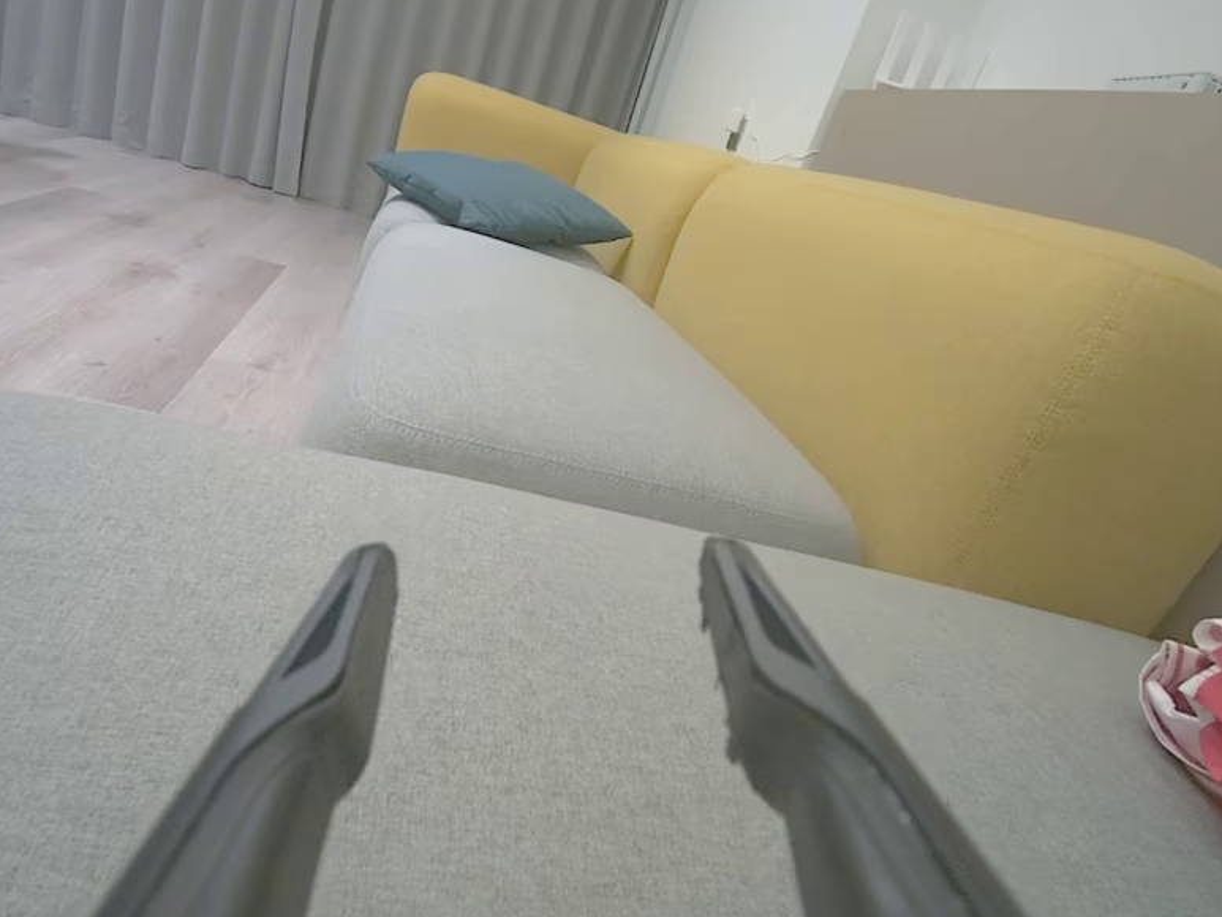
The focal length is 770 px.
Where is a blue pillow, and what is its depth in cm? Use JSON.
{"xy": [489, 198], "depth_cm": 168.5}
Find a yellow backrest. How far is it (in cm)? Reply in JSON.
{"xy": [1023, 375], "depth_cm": 70.9}
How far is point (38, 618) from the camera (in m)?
0.28
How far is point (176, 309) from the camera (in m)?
1.73
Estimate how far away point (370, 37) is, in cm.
333.5
